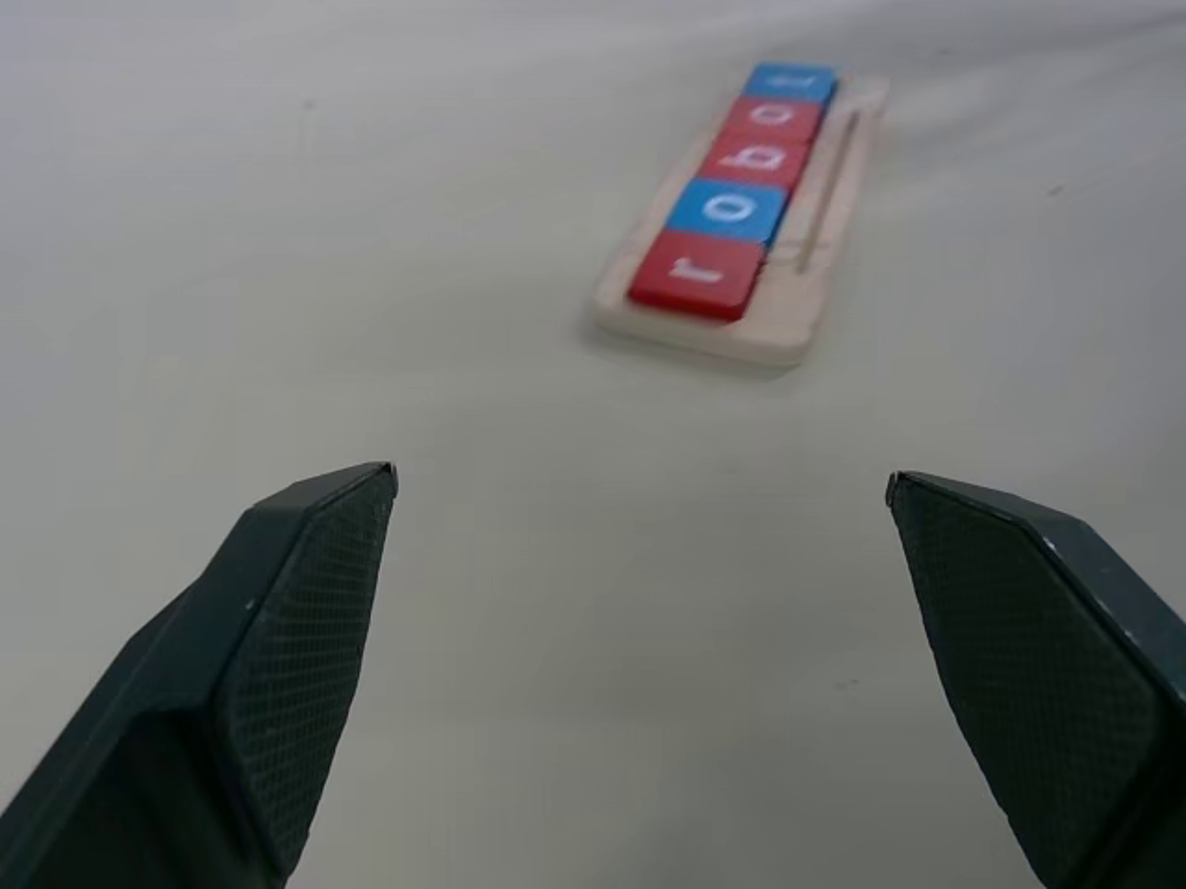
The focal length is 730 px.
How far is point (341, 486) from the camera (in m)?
0.084
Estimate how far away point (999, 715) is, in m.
0.075
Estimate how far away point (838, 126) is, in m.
0.243
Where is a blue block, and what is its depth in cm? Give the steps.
Location: (714, 208)
Endpoints: (677, 202), (779, 217)
Span in the image = √((779 − 677)² + (217 − 202)²) = 103 px
Real span ≈ 3.0 cm
Distance = focal length × real span / span in the image = 730 × 3.0 / 103 = 21.3 cm
